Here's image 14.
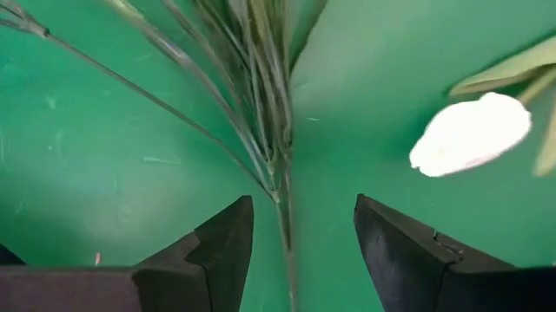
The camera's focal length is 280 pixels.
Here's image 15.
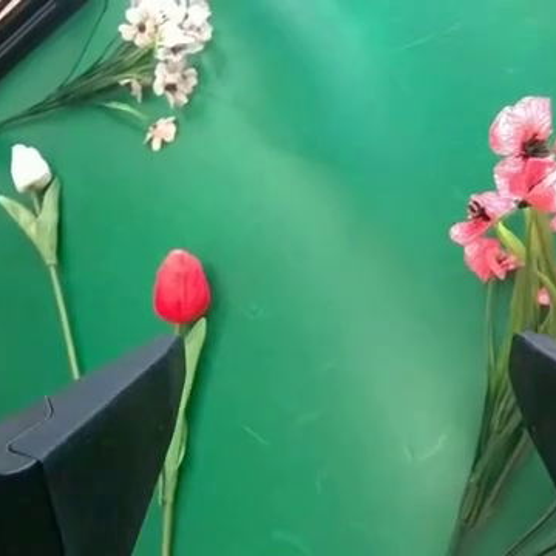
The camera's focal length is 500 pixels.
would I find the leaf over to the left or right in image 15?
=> left
